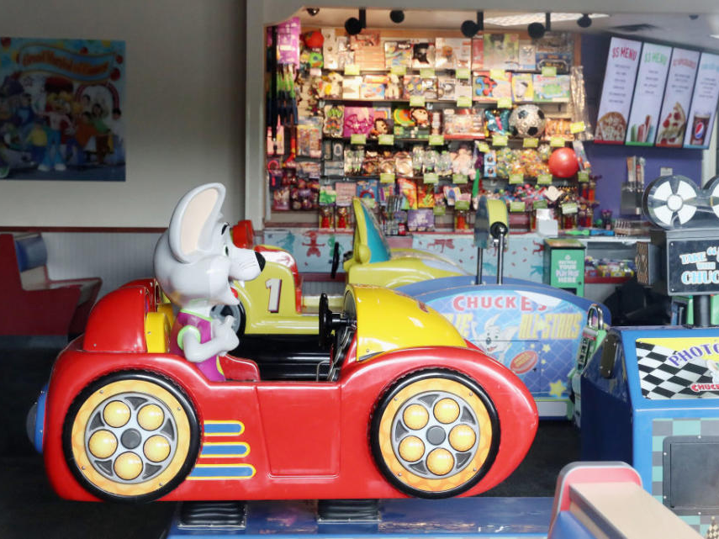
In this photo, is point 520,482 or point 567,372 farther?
point 567,372

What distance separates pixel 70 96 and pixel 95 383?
5.02 m

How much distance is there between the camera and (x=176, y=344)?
2302mm

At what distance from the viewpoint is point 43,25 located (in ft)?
20.9

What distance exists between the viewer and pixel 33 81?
21.1 feet

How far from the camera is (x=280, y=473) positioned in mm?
2137

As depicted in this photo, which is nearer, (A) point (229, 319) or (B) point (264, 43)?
(A) point (229, 319)

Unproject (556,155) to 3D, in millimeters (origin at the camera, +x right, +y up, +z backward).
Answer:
(1690, 975, -6956)

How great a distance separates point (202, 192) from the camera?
2.19m

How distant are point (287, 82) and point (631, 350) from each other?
14.9 ft

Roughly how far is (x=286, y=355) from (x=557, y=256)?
11.7 ft

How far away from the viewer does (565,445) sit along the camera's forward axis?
375cm

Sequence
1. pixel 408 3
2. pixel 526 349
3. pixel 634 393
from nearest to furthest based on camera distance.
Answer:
pixel 634 393
pixel 526 349
pixel 408 3

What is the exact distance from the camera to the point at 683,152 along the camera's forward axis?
767 cm

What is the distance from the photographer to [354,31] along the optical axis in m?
6.52

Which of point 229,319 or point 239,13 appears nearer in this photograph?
point 229,319

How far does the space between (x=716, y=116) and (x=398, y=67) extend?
3115mm

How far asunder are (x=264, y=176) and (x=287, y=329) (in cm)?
239

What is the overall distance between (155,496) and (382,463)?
588 mm

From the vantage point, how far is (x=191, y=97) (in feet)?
21.6

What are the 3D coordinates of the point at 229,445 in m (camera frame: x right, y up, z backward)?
(-0.34, -0.46, -2.11)

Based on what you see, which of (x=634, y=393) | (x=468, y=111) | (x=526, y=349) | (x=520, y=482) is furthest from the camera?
(x=468, y=111)

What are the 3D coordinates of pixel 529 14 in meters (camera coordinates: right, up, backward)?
(1.39, 2.09, -6.64)
